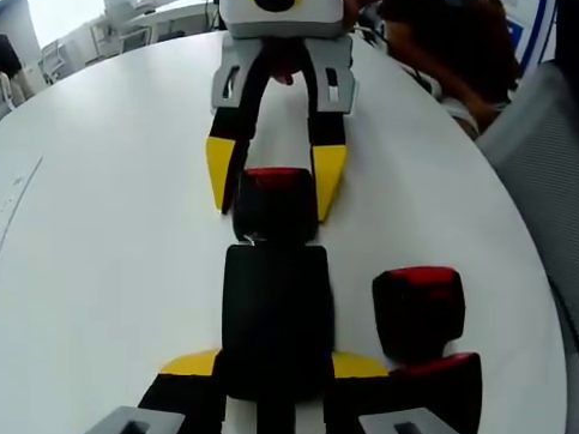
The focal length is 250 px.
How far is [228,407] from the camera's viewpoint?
0.332 feet

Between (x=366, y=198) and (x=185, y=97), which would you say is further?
(x=185, y=97)

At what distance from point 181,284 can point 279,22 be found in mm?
178

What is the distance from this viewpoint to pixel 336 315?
134mm

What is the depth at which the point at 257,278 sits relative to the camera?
10.8 centimetres

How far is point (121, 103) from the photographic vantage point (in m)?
0.268

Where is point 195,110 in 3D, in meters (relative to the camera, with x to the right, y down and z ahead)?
(-0.099, -0.117, 0.245)

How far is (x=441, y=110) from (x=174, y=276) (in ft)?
1.226

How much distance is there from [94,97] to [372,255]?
1.505 feet

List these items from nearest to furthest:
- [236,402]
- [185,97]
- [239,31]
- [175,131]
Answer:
[236,402] → [239,31] → [175,131] → [185,97]

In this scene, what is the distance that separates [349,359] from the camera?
0.300 ft

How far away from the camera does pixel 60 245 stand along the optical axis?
14.4cm

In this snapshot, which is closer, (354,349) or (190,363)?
(190,363)

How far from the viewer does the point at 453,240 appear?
16.8 cm

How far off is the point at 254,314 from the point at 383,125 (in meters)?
0.231

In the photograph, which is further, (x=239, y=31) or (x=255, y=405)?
(x=239, y=31)

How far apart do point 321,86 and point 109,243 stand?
0.183 m

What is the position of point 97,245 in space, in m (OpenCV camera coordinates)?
(-0.141, 0.019, 0.148)

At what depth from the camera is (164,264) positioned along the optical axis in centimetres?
14.5

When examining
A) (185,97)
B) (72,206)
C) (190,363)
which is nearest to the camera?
(190,363)

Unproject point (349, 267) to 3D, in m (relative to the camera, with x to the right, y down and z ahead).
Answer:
(0.037, 0.031, 0.152)

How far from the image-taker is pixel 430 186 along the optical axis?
19.8 cm

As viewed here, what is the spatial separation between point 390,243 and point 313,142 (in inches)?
3.30
